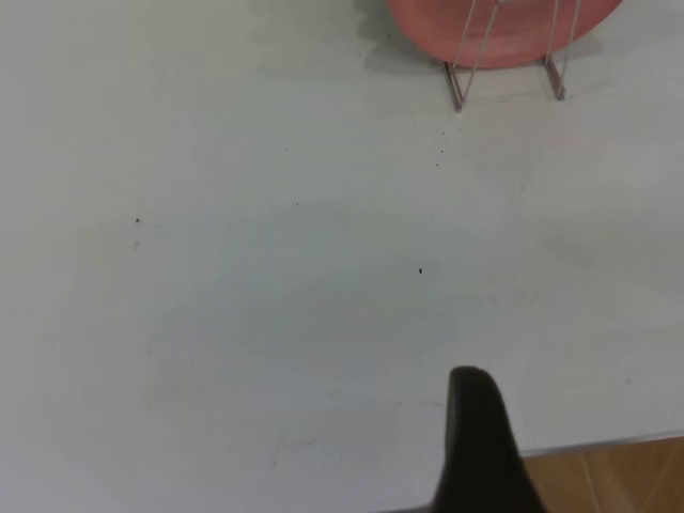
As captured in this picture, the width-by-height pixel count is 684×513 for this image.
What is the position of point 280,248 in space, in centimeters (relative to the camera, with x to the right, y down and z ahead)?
(-5.1, -1.2, 48.5)

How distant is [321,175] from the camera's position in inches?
20.26

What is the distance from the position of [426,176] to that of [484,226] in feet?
0.199

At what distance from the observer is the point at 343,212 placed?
499mm

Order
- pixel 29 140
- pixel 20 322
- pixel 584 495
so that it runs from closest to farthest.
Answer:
pixel 584 495 < pixel 20 322 < pixel 29 140

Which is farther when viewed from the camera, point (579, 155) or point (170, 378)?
point (579, 155)

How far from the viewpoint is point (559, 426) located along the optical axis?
0.420m

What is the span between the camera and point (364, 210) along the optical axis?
1.637 feet

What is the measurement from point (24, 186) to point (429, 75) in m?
0.339

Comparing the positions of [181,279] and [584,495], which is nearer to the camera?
[584,495]

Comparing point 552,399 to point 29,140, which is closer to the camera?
point 552,399

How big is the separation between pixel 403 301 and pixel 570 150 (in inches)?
7.37

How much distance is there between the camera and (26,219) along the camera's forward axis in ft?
1.650

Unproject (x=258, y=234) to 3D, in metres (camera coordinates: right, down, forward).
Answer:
(-0.069, -0.022, 0.492)

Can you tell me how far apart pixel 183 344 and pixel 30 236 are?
0.152 metres

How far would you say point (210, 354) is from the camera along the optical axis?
1.474 feet

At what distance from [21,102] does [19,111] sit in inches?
0.41

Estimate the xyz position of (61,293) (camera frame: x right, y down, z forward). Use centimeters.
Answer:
(-20.6, 2.1, 47.4)

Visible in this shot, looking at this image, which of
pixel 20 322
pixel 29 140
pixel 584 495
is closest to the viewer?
pixel 584 495

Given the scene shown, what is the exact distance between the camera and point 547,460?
0.412 metres

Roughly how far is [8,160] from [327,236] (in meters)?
0.266

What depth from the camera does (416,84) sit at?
1.817ft

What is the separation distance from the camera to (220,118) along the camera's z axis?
1.781 ft
